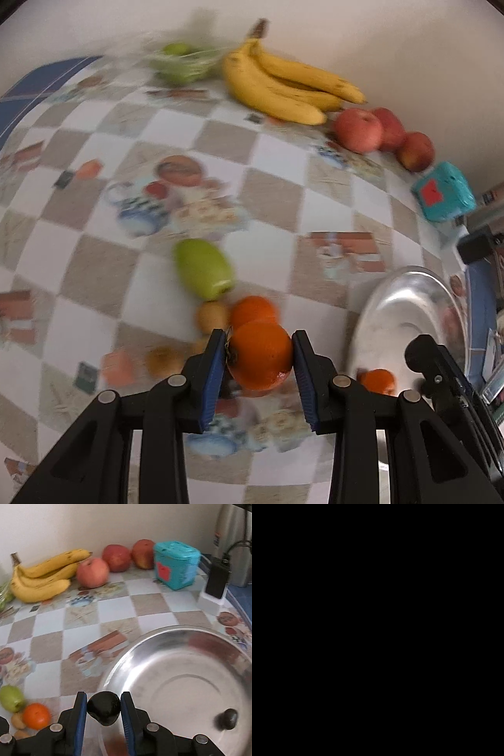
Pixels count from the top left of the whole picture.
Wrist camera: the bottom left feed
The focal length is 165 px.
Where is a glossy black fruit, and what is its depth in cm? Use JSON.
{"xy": [104, 708], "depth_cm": 11.7}
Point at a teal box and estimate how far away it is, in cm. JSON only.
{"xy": [176, 564], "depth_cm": 24.9}
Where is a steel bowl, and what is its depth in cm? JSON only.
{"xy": [156, 642], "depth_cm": 21.3}
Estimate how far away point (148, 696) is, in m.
0.201
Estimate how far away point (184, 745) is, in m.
0.064
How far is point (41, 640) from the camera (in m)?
0.288
